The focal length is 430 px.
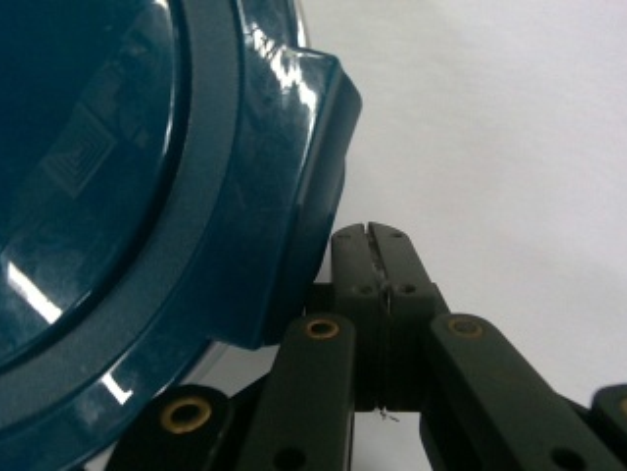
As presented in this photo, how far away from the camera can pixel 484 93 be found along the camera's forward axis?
0.14 m

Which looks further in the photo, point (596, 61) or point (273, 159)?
point (596, 61)

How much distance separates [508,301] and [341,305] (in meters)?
0.09

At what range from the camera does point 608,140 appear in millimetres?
137

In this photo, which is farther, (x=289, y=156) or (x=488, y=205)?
(x=488, y=205)

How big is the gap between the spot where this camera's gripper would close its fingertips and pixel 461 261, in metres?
0.05

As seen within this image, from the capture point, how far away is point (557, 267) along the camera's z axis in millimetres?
137

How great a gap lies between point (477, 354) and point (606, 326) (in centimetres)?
10.1

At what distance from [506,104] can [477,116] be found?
1.1 centimetres

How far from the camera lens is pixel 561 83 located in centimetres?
14.0

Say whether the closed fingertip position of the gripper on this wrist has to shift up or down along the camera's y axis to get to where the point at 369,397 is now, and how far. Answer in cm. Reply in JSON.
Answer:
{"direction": "down", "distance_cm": 2.3}

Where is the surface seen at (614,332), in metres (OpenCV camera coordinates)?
(0.098, 0.032, 0.134)

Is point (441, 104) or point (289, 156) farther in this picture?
point (441, 104)

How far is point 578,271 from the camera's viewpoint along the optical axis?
13.6 cm

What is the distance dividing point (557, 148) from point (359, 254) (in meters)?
0.09

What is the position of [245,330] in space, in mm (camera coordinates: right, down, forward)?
(-13, 18, 81)

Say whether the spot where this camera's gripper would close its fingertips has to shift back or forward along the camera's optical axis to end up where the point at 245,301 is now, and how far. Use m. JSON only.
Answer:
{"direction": "back", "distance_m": 0.031}

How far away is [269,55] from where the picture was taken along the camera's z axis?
81mm

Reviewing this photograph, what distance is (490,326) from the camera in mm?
71

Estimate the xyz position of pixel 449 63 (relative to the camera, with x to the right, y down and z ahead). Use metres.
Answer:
(0.047, -0.059, 0.145)

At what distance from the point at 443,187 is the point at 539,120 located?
0.04 m

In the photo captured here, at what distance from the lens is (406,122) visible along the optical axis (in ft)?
0.48

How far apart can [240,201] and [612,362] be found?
0.13m

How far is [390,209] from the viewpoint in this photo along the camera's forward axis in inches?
5.69

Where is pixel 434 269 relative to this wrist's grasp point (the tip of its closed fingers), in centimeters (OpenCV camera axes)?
(2.7, 0.5, 3.0)
